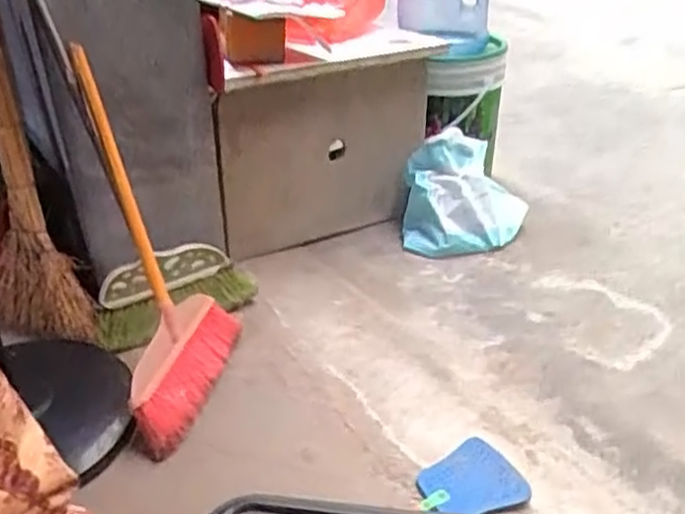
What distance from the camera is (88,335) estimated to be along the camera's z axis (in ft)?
4.433

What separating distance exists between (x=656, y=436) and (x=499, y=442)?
0.806ft

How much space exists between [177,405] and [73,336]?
0.994 ft

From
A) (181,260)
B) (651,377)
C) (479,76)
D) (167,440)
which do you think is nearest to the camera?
(167,440)

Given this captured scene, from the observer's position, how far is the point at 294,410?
4.114ft

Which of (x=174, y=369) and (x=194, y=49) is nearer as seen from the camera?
(x=174, y=369)

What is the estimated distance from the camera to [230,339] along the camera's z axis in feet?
4.567

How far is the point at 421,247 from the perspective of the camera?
187.5 centimetres

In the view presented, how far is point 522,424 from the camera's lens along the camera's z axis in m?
1.238

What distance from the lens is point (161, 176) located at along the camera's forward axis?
1.489 meters

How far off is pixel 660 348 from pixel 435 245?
0.638 m

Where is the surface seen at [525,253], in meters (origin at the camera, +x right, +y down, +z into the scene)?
(0.440, -0.008, 1.751)

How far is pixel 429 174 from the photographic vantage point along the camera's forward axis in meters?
1.826

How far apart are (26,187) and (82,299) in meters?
0.229

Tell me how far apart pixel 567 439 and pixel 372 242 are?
0.865 metres

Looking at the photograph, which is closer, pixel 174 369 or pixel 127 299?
pixel 174 369

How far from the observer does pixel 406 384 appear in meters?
1.314

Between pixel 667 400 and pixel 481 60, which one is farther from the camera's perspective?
pixel 481 60

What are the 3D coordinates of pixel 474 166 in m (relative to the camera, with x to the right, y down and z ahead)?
(0.337, -0.230, 1.854)

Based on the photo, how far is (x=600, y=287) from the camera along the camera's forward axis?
5.184 ft

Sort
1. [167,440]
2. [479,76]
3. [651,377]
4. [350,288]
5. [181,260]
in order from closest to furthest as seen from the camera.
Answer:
[167,440] → [651,377] → [181,260] → [350,288] → [479,76]

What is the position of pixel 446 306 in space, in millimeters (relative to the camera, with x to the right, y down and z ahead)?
(229, 110, 1609)

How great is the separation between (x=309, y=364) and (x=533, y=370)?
0.427m
